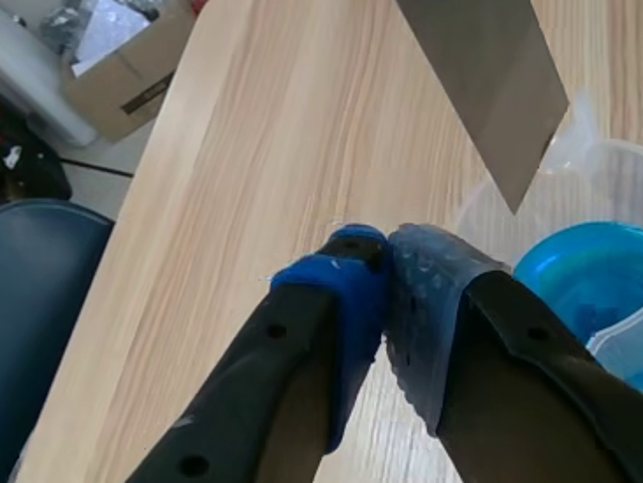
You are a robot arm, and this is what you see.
(1) which of pixel (534, 420) and pixel (83, 104) does the camera see from farther away
A) pixel (534, 420)
B) pixel (83, 104)
Solution: B
(2) In three-dimensional space, how far apart are pixel (83, 104) and pixel (9, 7)?
A) 15 in
B) 22 in
Solution: A
(3) Is the camera more than 34 in away from pixel (366, 116)?
A) No
B) Yes
Solution: A
(4) Compute the depth of pixel (32, 48) in camera coordinates.
A) 27 in
B) 152 in
C) 85 in
D) 48 in
Solution: C
(5) Which is further off, pixel (9, 7) or pixel (130, 352)?
A) pixel (130, 352)
B) pixel (9, 7)
Solution: B
(6) How far is pixel (130, 352) away from pixel (366, 116)?
A) 5 in
B) 1 in
C) 3 in
D) 9 in
Solution: D
